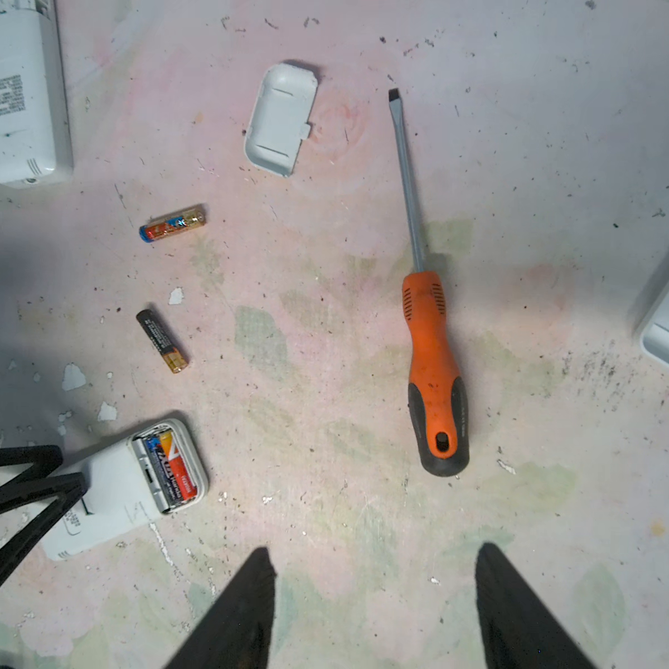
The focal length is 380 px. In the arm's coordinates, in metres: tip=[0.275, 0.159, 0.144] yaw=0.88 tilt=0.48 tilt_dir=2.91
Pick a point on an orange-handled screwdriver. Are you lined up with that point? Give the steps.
Orange-handled screwdriver: at (436, 386)
Going straight down, the gripper lands at: (413, 442)
Error right in the image ≈ 0.013 m
Error up in the image ≈ 0.029 m
Image right, in the arm's axes = (cos(yaw), sin(yaw)) = (cos(0.88), sin(0.88)) = (0.637, 0.771)
Image up, in the arm's axes = (-sin(yaw), cos(yaw)) = (-0.771, 0.637)
Move = error right × image right + error up × image up = 0.013 × (0.637, 0.771) + 0.029 × (-0.771, 0.637) = (-0.014, 0.028) m
Target = tip + move = (0.275, 0.159) + (-0.014, 0.028) = (0.261, 0.187) m
Distance to move = √((-0.014)² + 0.028²) = 0.031 m
Lined up (within 0.02 m)? 0.031 ≥ 0.02, so no
